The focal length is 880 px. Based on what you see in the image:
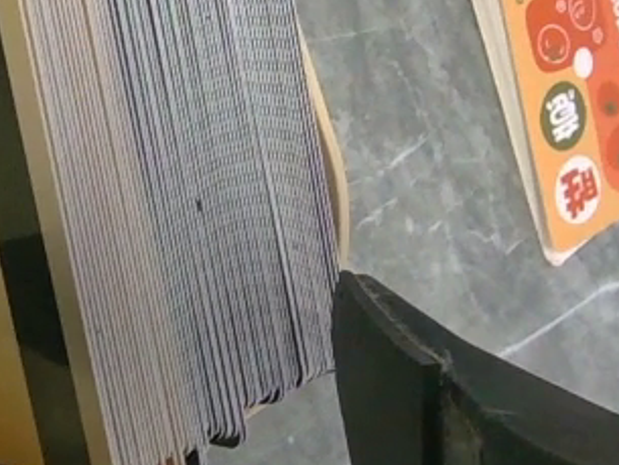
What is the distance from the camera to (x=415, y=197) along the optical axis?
0.867 ft

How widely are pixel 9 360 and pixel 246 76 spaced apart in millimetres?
61

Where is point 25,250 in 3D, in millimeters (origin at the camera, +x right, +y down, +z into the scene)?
(-44, 3, 131)

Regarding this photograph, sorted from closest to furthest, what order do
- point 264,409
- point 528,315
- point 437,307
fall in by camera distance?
point 264,409, point 437,307, point 528,315

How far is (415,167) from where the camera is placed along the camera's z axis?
0.865 feet

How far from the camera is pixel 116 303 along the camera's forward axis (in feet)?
0.432

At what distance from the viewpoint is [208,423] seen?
0.470 ft

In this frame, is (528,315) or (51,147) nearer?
(51,147)

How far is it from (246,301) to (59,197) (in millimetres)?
38

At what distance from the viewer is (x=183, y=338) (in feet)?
0.458

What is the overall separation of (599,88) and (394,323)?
214mm

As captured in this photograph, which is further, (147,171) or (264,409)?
(264,409)

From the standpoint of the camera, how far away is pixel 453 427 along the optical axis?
91mm

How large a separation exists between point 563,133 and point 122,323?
203 mm

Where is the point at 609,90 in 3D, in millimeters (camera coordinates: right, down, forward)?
(98, -48, 310)

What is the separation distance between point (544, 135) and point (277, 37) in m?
0.161

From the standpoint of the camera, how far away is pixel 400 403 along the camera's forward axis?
10.8 centimetres

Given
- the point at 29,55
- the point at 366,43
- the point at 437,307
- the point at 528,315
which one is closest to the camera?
the point at 29,55

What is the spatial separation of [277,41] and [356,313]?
0.050 metres

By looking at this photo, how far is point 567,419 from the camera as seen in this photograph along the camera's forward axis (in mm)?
88

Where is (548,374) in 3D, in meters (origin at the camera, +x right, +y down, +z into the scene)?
(0.078, 0.047, 0.312)

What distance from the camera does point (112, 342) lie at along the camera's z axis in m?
0.132
